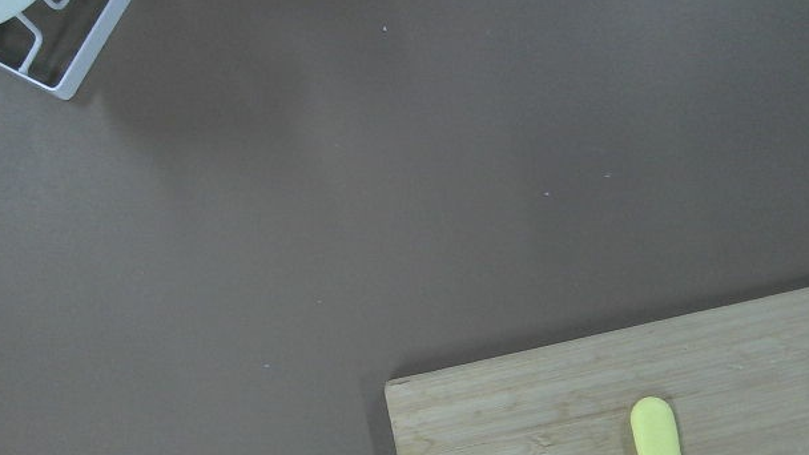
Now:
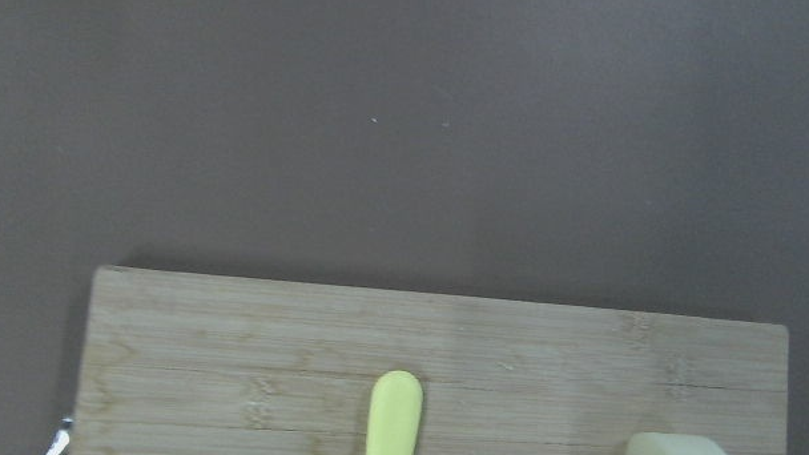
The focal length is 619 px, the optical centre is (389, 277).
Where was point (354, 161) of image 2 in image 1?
[544, 234]
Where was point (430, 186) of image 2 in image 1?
[613, 233]
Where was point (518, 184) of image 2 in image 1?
[688, 204]
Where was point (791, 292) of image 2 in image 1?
out of view
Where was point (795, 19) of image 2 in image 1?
out of view
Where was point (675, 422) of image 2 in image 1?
out of view
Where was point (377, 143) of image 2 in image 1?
[557, 213]
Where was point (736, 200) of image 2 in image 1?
out of view
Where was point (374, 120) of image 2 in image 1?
[548, 195]
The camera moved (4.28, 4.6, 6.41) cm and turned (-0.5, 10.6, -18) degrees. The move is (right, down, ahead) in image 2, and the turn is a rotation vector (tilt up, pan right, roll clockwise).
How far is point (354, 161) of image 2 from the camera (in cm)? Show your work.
Same point in image 1: (544, 234)
Lens distortion: small
Without the rotation = (544, 234) rotated by (0.5, -10.6, 18) degrees = (435, 261)
Shift in y = 261 - 161 = 100 px
Pixels from centre = 261 - 277 = -16 px
Depth = (focal length * move down - pixels from centre * move ahead) / shift = (619 * 4.6 - (-16) * 6.41) / 100 = (2847.4 - (-102.56)) / 100 = 2949.96 / 100 = 29.5 cm
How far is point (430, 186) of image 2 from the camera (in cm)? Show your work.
Same point in image 1: (613, 233)
Lens distortion: small
Without the rotation = (613, 233) rotated by (0.5, -10.6, 18) degrees = (495, 281)
Shift in y = 281 - 186 = 95 px
Pixels from centre = 281 - 277 = 4 px
Depth = (focal length * move down - pixels from centre * move ahead) / shift = (619 * 4.6 - 4 * 6.41) / 95 = (2847.4 - 25.64) / 95 = 2821.76 / 95 = 29.7 cm
